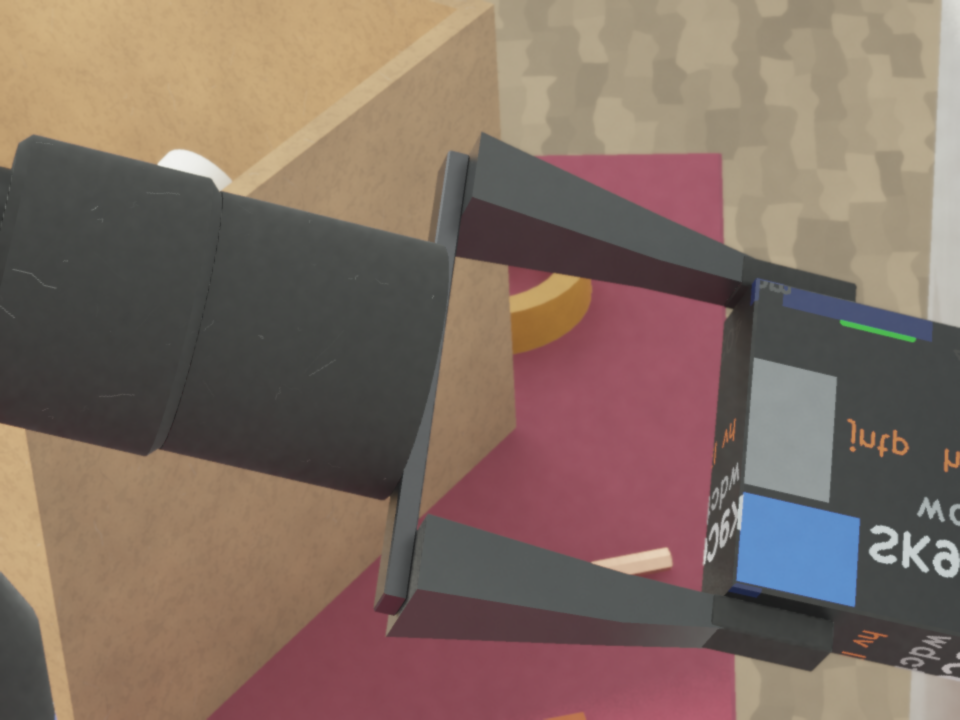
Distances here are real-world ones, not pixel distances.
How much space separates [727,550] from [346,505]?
531 mm

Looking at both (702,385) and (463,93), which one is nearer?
(463,93)

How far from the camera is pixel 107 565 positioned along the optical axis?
116.0 cm

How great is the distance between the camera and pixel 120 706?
1.196 m

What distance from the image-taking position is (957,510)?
2.601 ft

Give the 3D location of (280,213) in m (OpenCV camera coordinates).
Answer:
(-0.050, -0.036, 0.763)

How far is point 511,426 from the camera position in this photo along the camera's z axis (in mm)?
1397

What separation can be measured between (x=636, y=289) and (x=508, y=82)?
1.661 m

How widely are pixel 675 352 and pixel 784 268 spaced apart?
0.623 meters

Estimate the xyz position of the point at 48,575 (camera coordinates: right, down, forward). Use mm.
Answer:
(-159, 79, 1131)

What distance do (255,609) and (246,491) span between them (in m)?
0.060

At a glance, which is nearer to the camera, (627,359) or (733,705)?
(733,705)

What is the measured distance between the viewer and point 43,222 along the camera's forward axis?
73.3 cm

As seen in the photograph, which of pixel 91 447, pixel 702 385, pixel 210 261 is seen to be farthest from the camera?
pixel 702 385

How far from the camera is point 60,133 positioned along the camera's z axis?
1463mm

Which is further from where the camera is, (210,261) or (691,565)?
(691,565)

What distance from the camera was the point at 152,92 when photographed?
1.409 m

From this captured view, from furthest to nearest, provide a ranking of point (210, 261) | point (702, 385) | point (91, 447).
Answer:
point (702, 385) → point (91, 447) → point (210, 261)

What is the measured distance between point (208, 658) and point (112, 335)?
1.709ft

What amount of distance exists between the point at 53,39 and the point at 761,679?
3.649 ft

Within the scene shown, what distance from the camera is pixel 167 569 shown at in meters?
1.195

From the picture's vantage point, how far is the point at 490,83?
1289mm

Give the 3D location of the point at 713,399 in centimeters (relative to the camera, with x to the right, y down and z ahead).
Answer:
(10.7, 1.8, 141.1)
